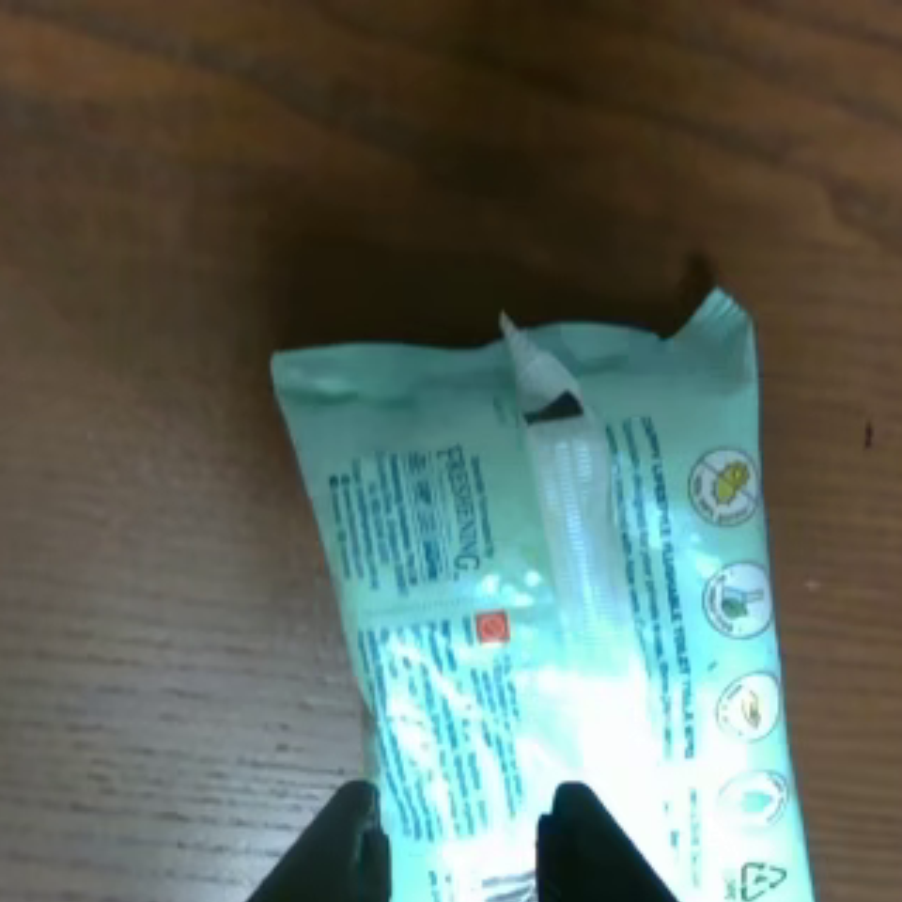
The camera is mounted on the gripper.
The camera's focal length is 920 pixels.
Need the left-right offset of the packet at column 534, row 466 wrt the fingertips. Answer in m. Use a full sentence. The lateral move that lines the hand up with the packet at column 534, row 466 is 0.013 metres to the right.
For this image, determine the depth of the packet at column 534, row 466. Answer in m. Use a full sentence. The camera sees the packet at column 534, row 466 at a depth of 0.147 metres.
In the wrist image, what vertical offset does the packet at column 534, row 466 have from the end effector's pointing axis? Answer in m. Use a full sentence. Looking through the wrist camera, the vertical separation between the gripper's forward line and the packet at column 534, row 466 is 0.013 metres up.
